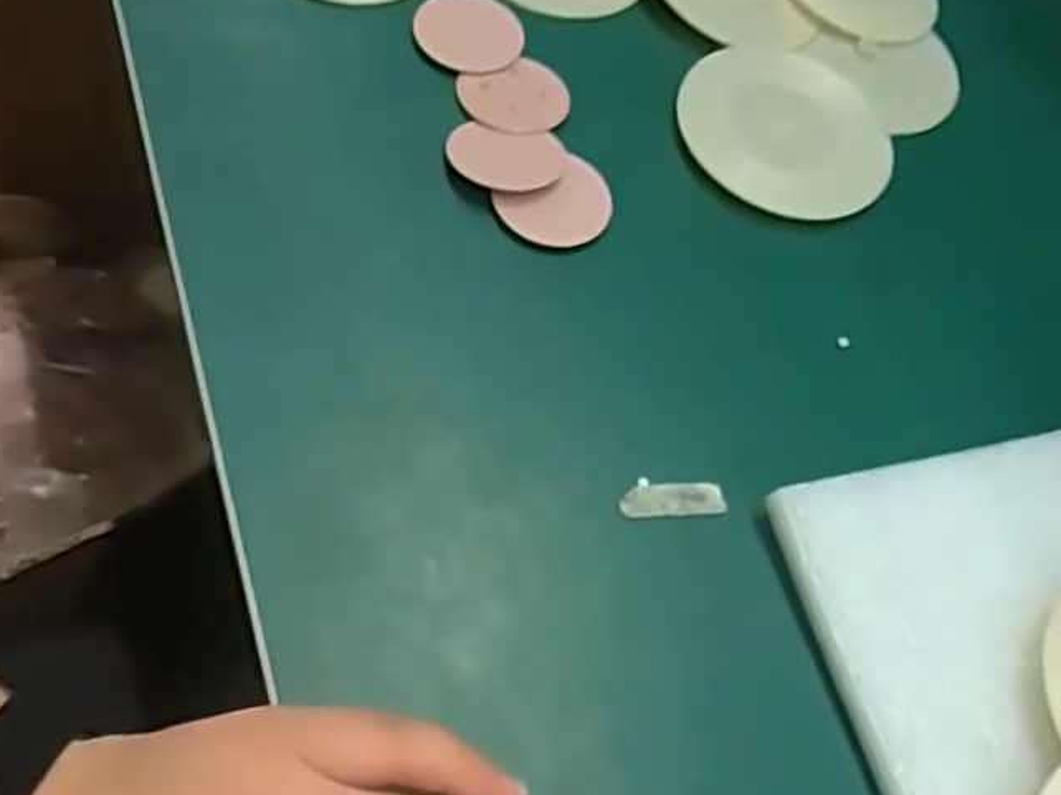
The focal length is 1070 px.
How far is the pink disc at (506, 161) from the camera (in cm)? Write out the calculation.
Edges: (445, 150), (564, 168)
Real size ≈ 4.4 cm
Size in the image = √((564 − 445)² + (168 − 150)²) = 120 px
Depth = focal length × real size ÷ size in the image = 1070 × 4.4 ÷ 120 = 39.2 cm
